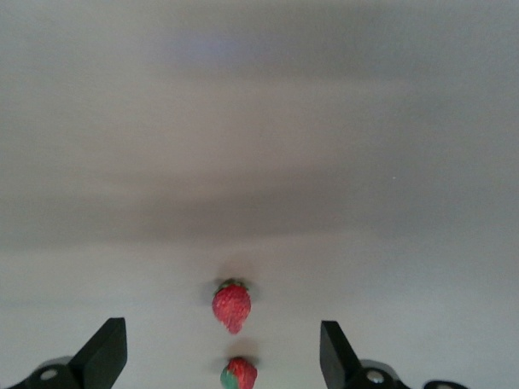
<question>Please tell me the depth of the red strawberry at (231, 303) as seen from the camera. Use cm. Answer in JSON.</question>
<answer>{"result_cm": 25.1}</answer>
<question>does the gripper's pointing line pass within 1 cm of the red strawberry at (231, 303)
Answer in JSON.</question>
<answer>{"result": false}</answer>
